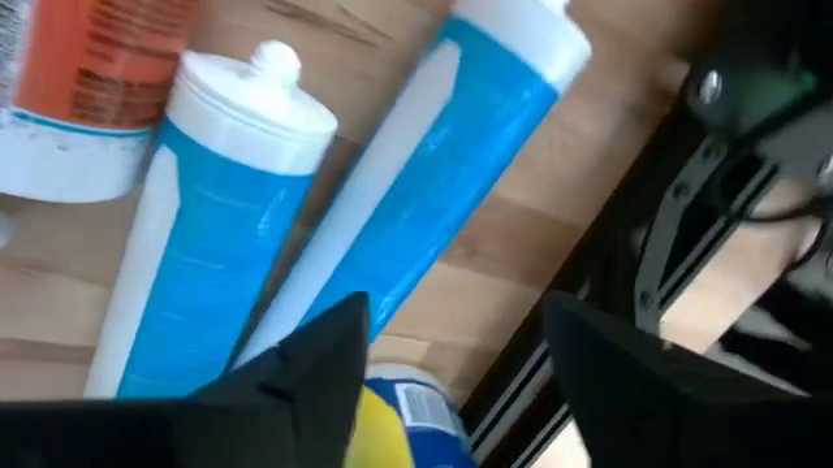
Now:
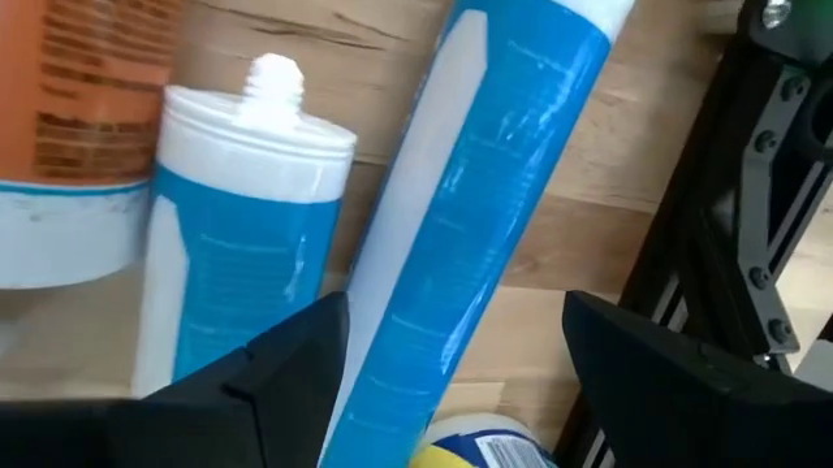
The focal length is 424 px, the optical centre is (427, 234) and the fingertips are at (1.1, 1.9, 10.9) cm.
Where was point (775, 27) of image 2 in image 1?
[707, 104]
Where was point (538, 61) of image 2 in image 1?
[495, 98]
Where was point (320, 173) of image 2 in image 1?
[300, 153]
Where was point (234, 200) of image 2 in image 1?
[224, 163]
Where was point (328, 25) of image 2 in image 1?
[331, 16]
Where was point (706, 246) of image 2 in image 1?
[616, 264]
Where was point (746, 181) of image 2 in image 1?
[659, 218]
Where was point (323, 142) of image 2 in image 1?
[307, 129]
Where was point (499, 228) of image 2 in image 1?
[442, 220]
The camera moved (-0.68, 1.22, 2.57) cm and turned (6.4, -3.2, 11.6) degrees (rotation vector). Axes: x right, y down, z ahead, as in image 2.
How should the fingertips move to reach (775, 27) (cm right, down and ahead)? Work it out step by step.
In image 1: (707, 104)
Lens distortion: small
With the camera's turn undone = (707, 104) rotated by (-6.4, 3.2, -11.6) degrees = (704, 95)
Disparity in x = 704 - 775 = -71 px
Pixels from centre = 704 - 427 = 277 px
Depth = (focal length * move right - pixels from centre * move ahead) / disparity = (424 * (-0.68) - 277 * 2.57) / (-71) = (-288.32 - 711.89) / (-71) = -1000.21 / (-71) = 14.1 cm
Right of the camera ~ 11.7 cm
Down from the camera ~ -7.0 cm
Offset = (right, down, depth) - fingertips = (11.7, -7.0, 14.1) - (1.1, 1.9, 10.9) = (10.6, -8.9, 3.2) cm
Between the fingers? no
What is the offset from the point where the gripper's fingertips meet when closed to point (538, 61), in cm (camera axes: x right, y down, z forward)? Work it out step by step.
In image 1: (495, 98)
Lens distortion: small
With the camera's turn undone = (495, 98) rotated by (-6.4, 3.2, -11.6) degrees = (493, 135)
Disparity in y = 135 - 61 = 74 px
Pixels from centre = 135 - 234 = -99 px
Depth = (focal length * move down - pixels from centre * move ahead) / disparity = (424 * 1.22 - (-99) * 2.57) / 74 = (517.28 - (-254.43)) / 74 = 771.71 / 74 = 10.4 cm
Right of the camera = (x - centre x) * depth / focal length = (538 - 427) * 10.4 / 424 = 2.7 cm
Down from the camera = (y - centre y) * depth / focal length = (61 - 234) * 10.4 / 424 = -4.2 cm
Offset = (right, down, depth) - fingertips = (2.7, -4.2, 10.4) - (1.1, 1.9, 10.9) = (1.6, -6.1, -0.5) cm
Between the fingers? no
